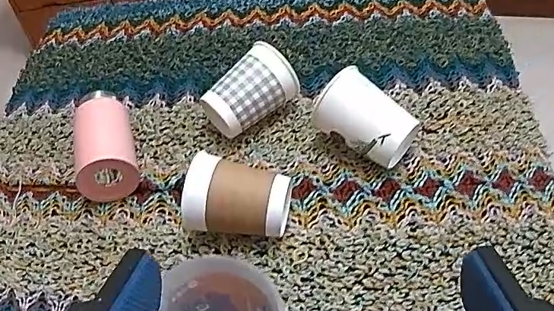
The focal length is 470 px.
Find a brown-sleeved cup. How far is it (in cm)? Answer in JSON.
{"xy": [235, 195], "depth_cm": 37.5}
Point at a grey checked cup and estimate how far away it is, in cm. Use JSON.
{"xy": [251, 89], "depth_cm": 45.5}
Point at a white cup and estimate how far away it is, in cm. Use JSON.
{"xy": [365, 117], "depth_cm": 42.2}
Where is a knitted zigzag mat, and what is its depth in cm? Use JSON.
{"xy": [382, 277], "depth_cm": 38.3}
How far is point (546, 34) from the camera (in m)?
1.578
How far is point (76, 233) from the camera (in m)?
0.419
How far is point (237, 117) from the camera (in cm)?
45.3
